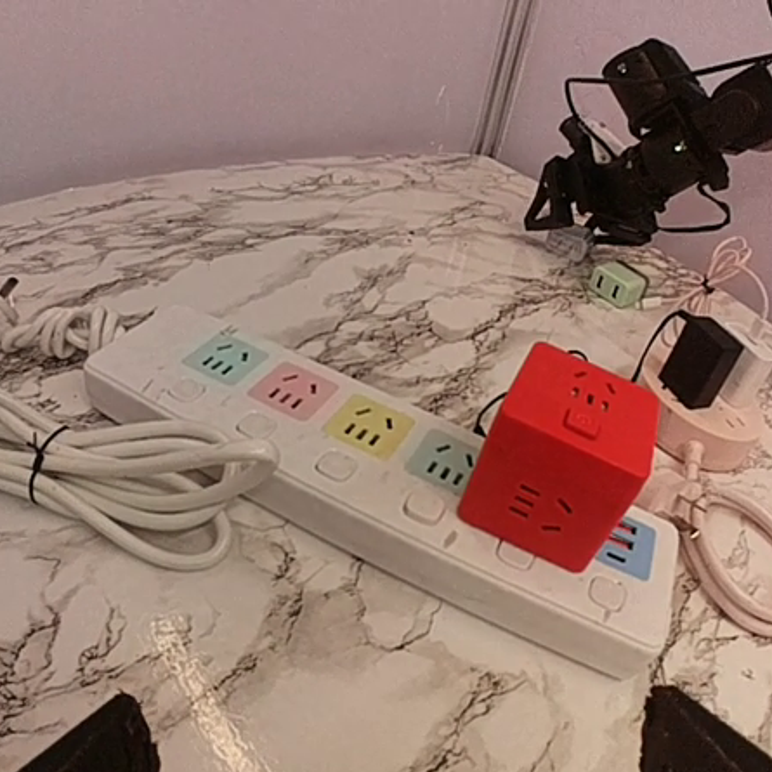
> To grab the white power strip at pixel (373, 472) from the side while staying clear of the red cube adapter, approach from its right or left side, camera's view?
left
> A list of the two items meant to run from right to left was accidentally written left to right. Which item heads that mistaken list, the white power strip or the red cube adapter?
the white power strip
